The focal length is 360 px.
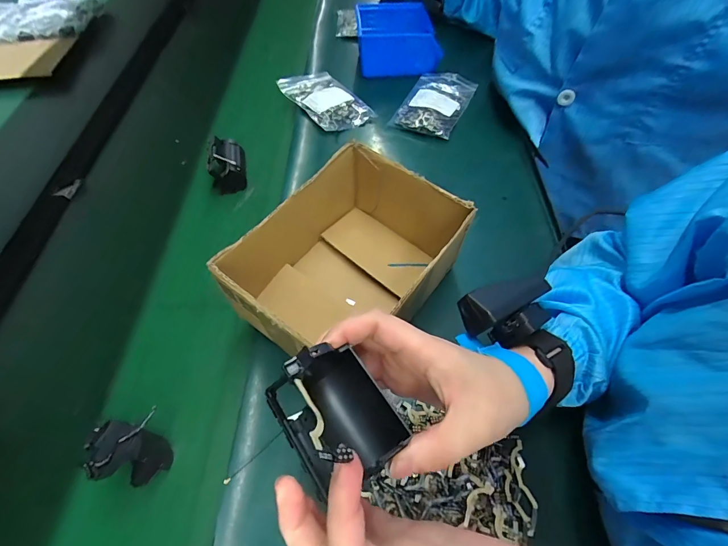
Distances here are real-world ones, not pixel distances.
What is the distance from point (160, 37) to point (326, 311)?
0.742 metres

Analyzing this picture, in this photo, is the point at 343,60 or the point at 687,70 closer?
the point at 687,70

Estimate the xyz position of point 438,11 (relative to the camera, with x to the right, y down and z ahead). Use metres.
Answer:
(0.151, -0.531, 0.726)

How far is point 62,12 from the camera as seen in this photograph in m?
0.770

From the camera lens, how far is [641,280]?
0.276 meters

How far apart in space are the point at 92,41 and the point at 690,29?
1.081 meters

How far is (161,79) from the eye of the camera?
0.678 m

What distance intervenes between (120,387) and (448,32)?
814 millimetres

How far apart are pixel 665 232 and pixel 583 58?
275mm

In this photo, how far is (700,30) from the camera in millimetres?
357

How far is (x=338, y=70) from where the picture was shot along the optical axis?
0.640 metres

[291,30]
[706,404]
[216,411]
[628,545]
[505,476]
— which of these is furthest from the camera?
[291,30]

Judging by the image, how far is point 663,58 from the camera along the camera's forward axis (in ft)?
1.276

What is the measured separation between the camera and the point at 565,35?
423 mm

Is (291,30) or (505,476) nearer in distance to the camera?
(505,476)

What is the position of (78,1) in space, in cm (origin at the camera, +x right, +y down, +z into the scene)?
(-63.0, -60.0, 79.1)

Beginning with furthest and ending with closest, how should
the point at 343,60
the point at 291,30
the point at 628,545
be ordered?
the point at 291,30, the point at 343,60, the point at 628,545

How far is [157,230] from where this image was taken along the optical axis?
2.007ft

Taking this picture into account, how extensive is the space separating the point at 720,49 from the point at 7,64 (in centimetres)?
116.5

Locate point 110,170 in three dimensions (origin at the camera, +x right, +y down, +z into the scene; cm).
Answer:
(-40.6, -16.5, 57.4)

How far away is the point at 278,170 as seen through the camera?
512 millimetres

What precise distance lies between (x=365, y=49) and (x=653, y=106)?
43.7 cm

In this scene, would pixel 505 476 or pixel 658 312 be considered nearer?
pixel 658 312
